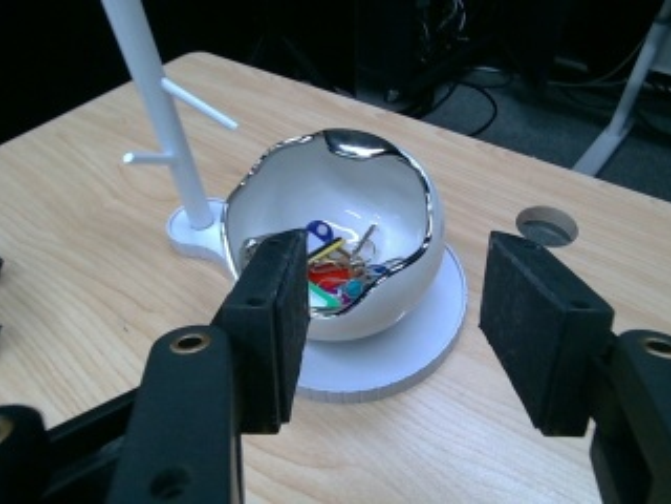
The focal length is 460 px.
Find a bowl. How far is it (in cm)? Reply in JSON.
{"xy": [334, 183], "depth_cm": 33.3}
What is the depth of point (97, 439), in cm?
6.4
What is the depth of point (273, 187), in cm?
31.4
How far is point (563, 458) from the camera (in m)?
0.255
